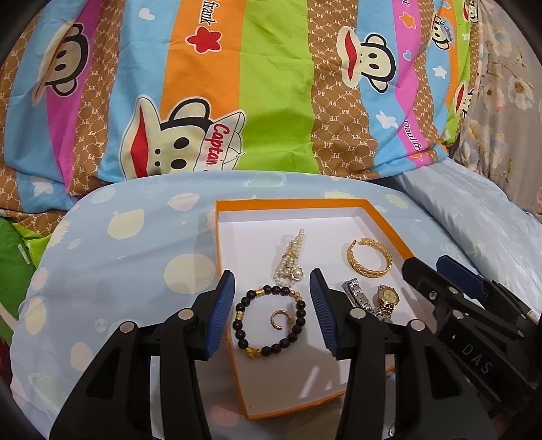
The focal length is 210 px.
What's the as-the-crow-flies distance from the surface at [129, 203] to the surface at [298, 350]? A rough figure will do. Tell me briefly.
The distance separating the surface at [129, 203] and the surface at [298, 350] is roughly 10 in.
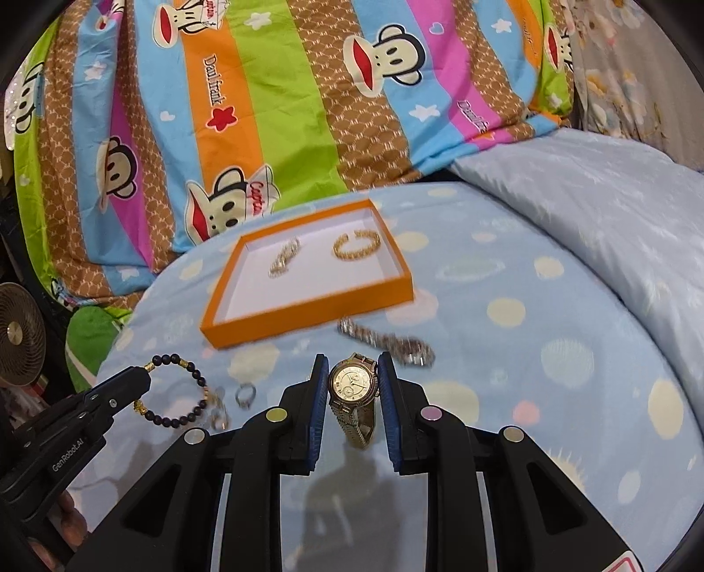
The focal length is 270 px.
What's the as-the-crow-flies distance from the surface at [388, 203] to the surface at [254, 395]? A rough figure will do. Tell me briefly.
The distance separating the surface at [388, 203] and the surface at [254, 395] is roughly 14 in.
